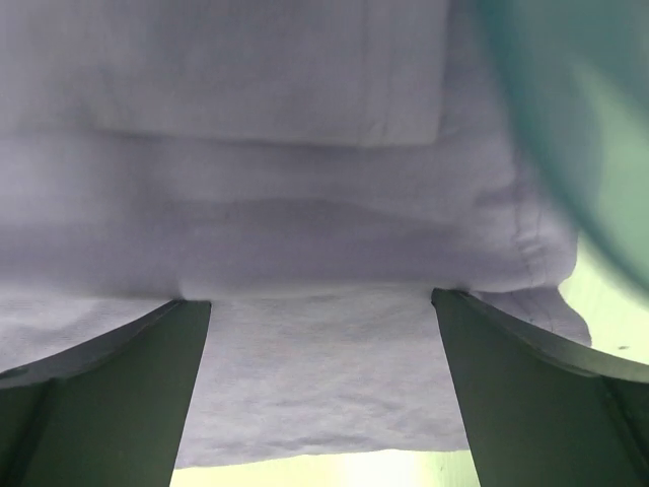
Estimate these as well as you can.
Where along the depth axis is pixel [615, 318], counting from the camera? Tell me briefly.
Answer: 15.2 centimetres from the camera.
Could you estimate how far pixel [49, 236] is from the camera? Answer in a sentence.
Answer: The camera is 11.1 centimetres from pixel [49, 236].
What's the z-distance of pixel [552, 170] from the camera? Tell me briefly.
Answer: 11.8 centimetres or so.
Can you tell me whether pixel [86, 64] or pixel [235, 342] is closer to the camera? Answer in a sentence.
Answer: That's pixel [86, 64].
Now determine: pixel [613, 317] or pixel [106, 82], which is farther from the camera? Tell me briefly.
Answer: Pixel [613, 317].
What is the direct line distance between pixel [86, 64] and pixel [552, 170]? Answer in a sentence.
Answer: It's about 13.0 centimetres.
How far is pixel [106, 82] away from pixel [613, 317]? Tell me briefly.
Answer: Just about 18.8 centimetres.
